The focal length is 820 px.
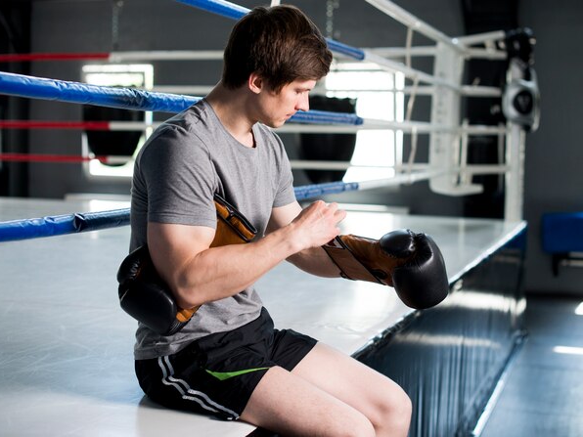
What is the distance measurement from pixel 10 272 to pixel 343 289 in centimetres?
97

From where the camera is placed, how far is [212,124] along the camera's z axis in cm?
116

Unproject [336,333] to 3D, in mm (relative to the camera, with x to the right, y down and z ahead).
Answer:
(87, 227, 1607)

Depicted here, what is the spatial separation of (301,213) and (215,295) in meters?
0.16

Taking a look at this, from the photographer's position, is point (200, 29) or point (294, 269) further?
point (200, 29)

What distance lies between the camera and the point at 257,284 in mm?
2198

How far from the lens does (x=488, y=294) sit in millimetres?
3021

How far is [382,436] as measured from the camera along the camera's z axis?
1.26 metres

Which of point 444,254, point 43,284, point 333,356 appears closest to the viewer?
point 333,356

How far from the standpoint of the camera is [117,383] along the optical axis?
126cm

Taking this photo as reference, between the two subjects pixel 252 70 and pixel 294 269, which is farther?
pixel 294 269

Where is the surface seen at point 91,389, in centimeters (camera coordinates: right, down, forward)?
(-30, 26, 123)

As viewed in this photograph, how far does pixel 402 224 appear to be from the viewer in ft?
12.4

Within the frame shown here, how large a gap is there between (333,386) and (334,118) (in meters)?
1.38

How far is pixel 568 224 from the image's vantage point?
569 cm

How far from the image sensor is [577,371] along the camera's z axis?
339 cm

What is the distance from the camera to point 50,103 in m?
7.55

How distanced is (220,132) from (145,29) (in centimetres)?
629

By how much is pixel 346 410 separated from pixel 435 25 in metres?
5.54

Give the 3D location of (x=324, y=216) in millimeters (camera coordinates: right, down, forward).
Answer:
(45, -3, 1122)

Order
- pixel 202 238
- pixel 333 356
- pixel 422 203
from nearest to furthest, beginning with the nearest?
pixel 202 238 → pixel 333 356 → pixel 422 203

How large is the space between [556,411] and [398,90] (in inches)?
59.7

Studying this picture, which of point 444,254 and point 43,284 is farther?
point 444,254
